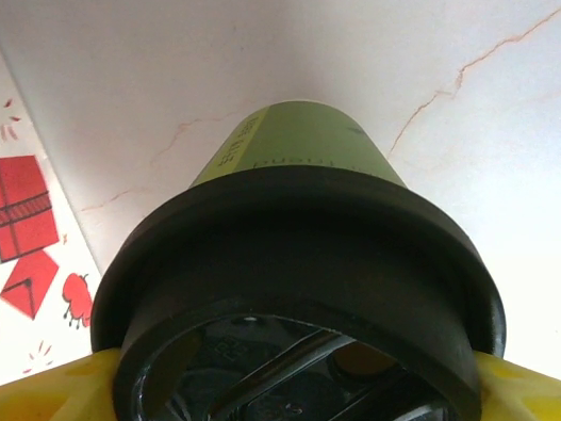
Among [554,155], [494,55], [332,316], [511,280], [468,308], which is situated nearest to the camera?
[332,316]

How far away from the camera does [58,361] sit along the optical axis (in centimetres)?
21.6

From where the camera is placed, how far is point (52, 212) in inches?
8.90

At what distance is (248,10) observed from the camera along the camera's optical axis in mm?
189

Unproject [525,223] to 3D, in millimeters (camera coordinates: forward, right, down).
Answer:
(236, 141, 7)

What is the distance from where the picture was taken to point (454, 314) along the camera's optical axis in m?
0.076

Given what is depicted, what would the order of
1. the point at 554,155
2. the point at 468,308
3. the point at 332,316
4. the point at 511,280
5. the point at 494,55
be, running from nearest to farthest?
the point at 332,316
the point at 468,308
the point at 494,55
the point at 554,155
the point at 511,280

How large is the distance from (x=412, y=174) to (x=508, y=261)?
8.8cm

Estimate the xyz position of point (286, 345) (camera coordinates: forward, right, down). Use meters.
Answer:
(0.077, 0.001, 0.025)

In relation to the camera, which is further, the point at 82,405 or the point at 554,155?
the point at 554,155

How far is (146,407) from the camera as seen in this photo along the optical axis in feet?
0.260

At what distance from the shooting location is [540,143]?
21.3 centimetres

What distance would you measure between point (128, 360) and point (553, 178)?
9.21 inches

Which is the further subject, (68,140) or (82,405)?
(68,140)

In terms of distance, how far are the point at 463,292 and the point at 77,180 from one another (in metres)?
0.217

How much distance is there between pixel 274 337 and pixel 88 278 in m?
0.212

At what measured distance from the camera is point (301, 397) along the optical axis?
0.274 ft

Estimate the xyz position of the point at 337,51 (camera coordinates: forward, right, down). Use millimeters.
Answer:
(196, 27, -74)

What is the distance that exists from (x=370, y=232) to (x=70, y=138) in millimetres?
200

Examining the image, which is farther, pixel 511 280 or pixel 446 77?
pixel 511 280

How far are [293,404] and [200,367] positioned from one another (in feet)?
0.069

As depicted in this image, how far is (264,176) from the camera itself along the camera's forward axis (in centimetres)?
7.4

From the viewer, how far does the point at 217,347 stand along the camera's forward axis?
7.8 cm
